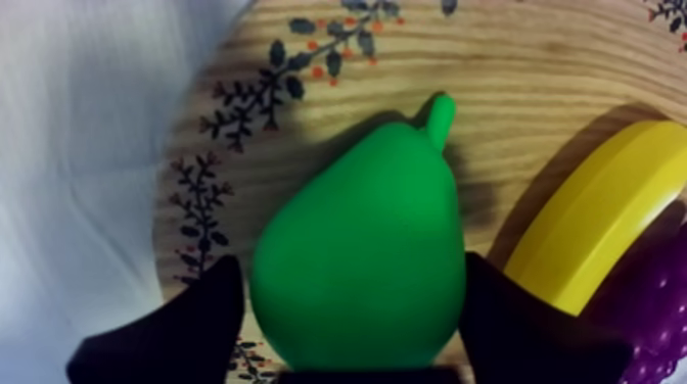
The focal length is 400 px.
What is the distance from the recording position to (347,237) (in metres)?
0.102

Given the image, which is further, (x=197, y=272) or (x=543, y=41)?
(x=197, y=272)

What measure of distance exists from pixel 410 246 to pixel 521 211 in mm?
86

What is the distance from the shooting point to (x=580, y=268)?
0.131 m

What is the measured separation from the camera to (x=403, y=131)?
122mm

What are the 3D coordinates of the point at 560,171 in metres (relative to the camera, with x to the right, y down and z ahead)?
(0.094, -0.010, 0.152)

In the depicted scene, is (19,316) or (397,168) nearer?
(397,168)

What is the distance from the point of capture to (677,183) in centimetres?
11.9

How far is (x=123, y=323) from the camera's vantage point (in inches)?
7.29

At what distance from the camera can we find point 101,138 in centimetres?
13.7

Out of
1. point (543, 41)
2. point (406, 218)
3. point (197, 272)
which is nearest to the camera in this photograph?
point (406, 218)

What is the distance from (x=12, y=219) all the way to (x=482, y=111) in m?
0.226

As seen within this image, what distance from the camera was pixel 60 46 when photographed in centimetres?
11.7

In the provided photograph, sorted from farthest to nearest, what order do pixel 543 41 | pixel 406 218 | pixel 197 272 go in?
1. pixel 197 272
2. pixel 543 41
3. pixel 406 218

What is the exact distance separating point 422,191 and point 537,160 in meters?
0.074

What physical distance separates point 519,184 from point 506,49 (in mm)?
58

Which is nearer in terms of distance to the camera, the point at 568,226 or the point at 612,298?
the point at 568,226

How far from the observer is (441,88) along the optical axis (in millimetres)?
134

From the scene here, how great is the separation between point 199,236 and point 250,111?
5.7 centimetres

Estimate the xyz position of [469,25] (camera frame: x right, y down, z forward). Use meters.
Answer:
(0.044, -0.059, 0.122)

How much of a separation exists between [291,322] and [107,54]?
0.115 meters

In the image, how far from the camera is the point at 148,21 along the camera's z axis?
0.118 m

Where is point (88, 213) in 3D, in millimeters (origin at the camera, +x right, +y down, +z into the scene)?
(-115, 9, 152)
